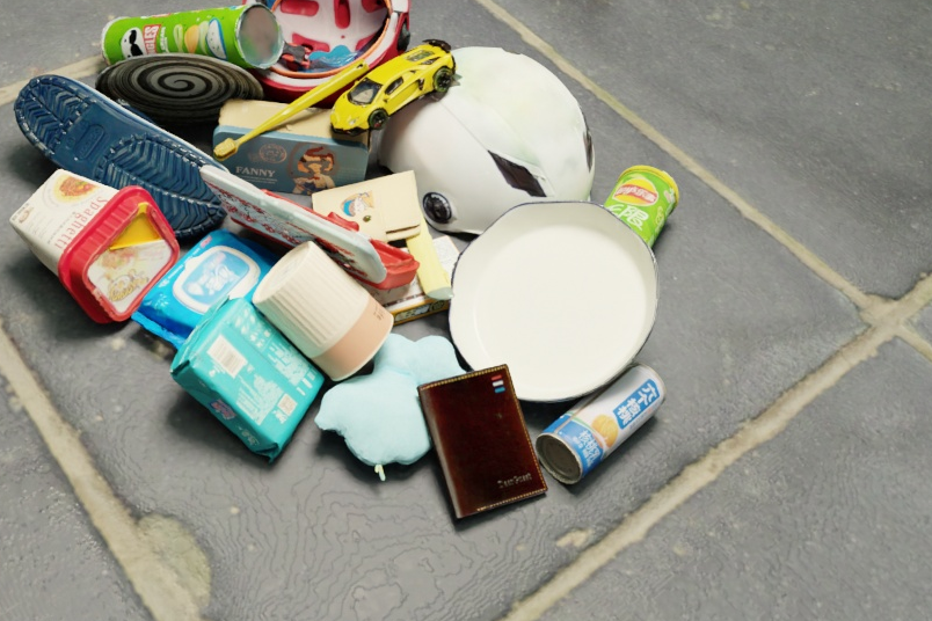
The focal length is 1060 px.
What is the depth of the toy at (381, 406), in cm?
98.1
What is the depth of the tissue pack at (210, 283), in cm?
104.2
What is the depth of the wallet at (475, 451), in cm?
95.6
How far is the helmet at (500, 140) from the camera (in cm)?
118.9
